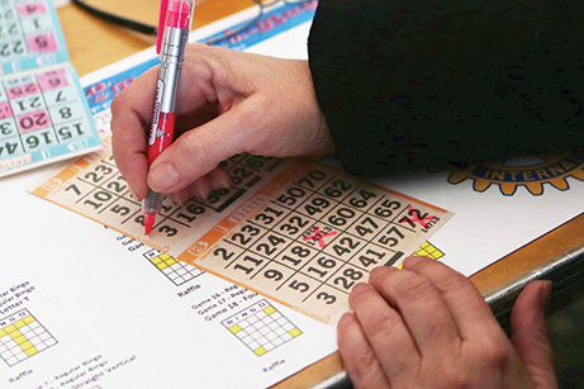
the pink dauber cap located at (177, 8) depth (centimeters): 56.7
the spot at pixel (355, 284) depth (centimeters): 54.6
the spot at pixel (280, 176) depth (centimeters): 60.2
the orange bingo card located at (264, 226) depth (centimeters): 57.7
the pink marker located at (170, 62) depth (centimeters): 57.4
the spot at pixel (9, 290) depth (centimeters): 55.5
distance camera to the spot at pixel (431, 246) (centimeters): 55.9
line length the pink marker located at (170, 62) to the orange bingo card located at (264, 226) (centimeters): 8.3
